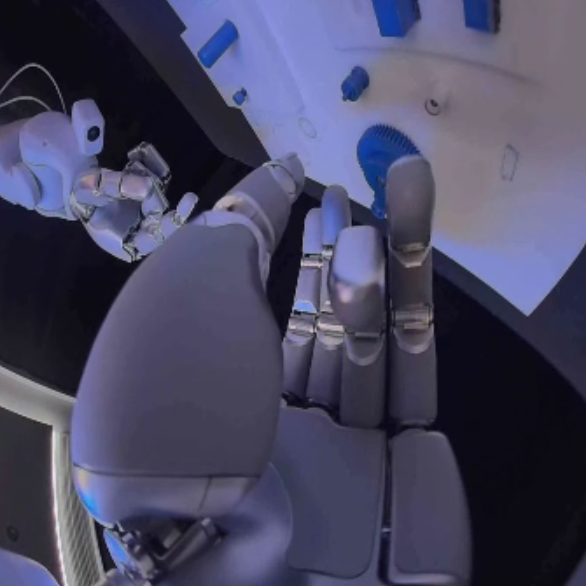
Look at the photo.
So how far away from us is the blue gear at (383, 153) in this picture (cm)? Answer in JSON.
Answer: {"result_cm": 15.2}
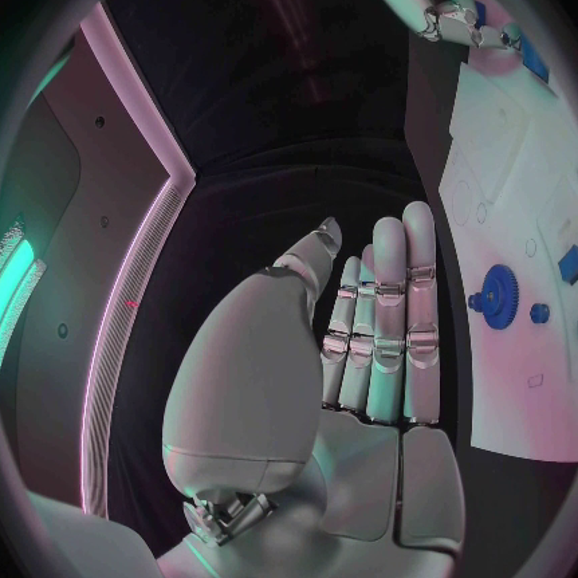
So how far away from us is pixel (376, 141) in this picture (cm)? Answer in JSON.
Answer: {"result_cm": 86.7}
